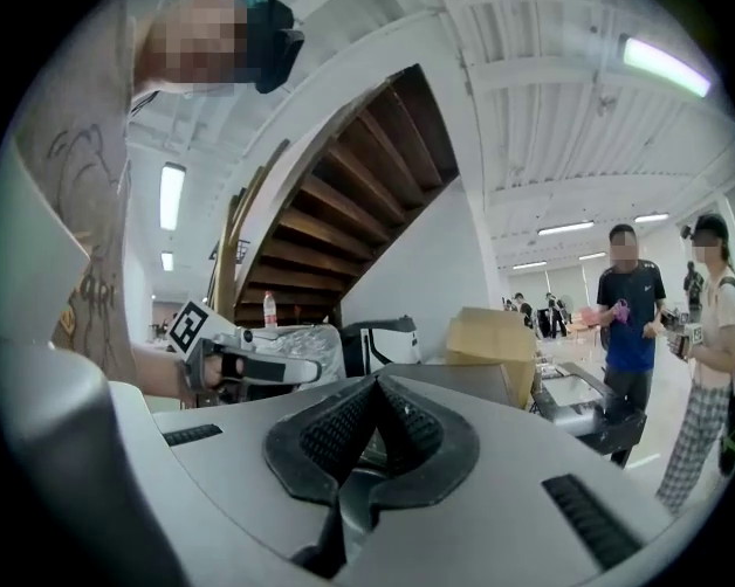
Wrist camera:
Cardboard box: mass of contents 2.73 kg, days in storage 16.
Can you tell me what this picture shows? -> A fisheye view from a gripper in a bright white indoor space, with a staircase, a cardboard box, a bottle and several people around.
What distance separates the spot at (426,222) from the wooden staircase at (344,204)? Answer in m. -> Roughly 0.91 m in a straight line.
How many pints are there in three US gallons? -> 24 pints
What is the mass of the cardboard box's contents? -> 2.73 kg
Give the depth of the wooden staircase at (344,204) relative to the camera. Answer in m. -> I'd estimate 1.27 m.
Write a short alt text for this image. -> Gripper's fisheye view of a busy indoor workspace
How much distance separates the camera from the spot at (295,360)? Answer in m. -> 0.17 m from the camera.
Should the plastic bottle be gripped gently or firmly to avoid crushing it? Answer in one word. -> Gently
